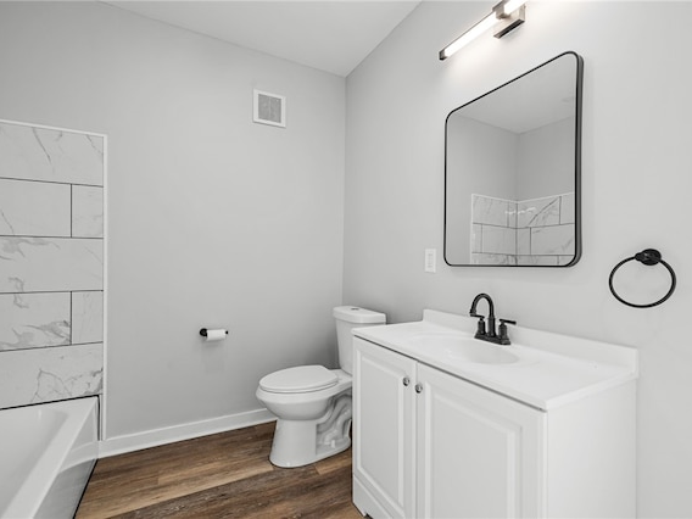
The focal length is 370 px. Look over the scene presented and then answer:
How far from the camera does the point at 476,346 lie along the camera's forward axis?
5.14 feet

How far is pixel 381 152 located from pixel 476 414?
1.74 meters

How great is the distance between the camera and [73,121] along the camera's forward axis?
2.06 m

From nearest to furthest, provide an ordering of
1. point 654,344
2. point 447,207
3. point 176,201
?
point 654,344
point 447,207
point 176,201

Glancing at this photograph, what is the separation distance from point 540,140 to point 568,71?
0.25m

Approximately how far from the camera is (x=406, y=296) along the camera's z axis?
2.19 metres

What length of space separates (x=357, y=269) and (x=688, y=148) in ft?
6.22

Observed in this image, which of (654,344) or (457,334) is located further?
(457,334)

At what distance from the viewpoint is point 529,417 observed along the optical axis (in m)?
0.96

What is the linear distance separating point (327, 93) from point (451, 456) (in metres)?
2.52

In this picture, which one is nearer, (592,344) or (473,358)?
(592,344)

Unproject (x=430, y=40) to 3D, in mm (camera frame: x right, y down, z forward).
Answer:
(458, -1183, 2012)

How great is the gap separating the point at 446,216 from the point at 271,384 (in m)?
1.30

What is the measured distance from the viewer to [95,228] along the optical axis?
2093 millimetres

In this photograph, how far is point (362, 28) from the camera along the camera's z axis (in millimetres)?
2307

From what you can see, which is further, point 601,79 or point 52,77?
point 52,77

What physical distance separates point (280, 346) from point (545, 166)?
78.1 inches

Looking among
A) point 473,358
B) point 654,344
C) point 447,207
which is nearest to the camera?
point 654,344

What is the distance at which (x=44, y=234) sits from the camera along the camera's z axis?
1.98 meters

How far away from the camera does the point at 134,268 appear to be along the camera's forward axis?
7.23 feet

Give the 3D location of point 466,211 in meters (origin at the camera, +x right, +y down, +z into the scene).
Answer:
(0.57, -0.23, 1.77)

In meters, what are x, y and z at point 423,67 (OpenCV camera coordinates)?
(0.43, -1.06, 2.05)

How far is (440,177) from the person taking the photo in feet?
6.35
